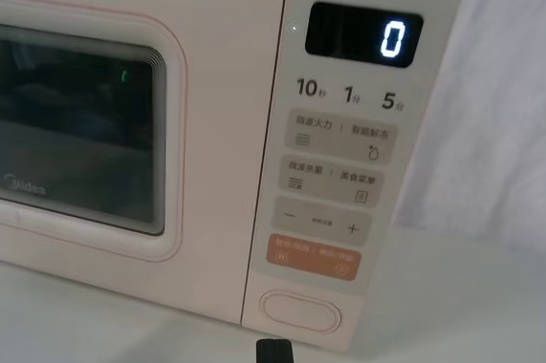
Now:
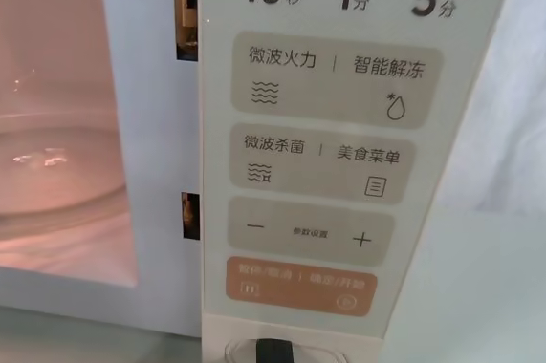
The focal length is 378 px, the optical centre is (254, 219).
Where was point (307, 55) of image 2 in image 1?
[327, 122]
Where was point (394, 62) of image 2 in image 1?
[372, 130]
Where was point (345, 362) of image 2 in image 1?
[339, 314]
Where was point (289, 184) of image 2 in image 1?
[311, 191]
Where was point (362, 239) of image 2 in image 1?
[353, 228]
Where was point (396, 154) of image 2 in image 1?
[373, 178]
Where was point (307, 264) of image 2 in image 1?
[318, 241]
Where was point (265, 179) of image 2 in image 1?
[298, 187]
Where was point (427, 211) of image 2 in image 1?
[391, 214]
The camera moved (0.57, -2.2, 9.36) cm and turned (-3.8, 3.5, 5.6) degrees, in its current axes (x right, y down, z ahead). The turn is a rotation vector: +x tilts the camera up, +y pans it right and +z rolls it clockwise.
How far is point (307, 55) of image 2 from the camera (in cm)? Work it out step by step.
Same point in image 1: (327, 122)
Lens distortion: small
Without the rotation = (327, 122) rotated by (3.8, -3.5, -5.6) degrees = (293, 90)
Parallax in y = 90 - 55 = 35 px
Pixels from centre = 90 - 219 = -129 px
Depth = (focal length * move down - pixels from centre * move ahead) / parallax = (378 * (-2.2) - (-129) * 9.36) / 35 = (-831.6 - (-1207.44)) / 35 = 375.84 / 35 = 10.7 cm
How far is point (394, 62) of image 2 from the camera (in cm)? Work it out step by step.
Same point in image 1: (372, 130)
Lens distortion: small
Without the rotation = (372, 130) rotated by (3.8, -3.5, -5.6) degrees = (339, 95)
Parallax in x = 339 - 394 = -55 px
Pixels from centre = 339 - 254 = 85 px
Depth = (focal length * move right - pixels from centre * move ahead) / parallax = (378 * 0.57 - 85 * 9.36) / (-55) = (215.46 - 795.6) / (-55) = -580.14 / (-55) = 10.5 cm
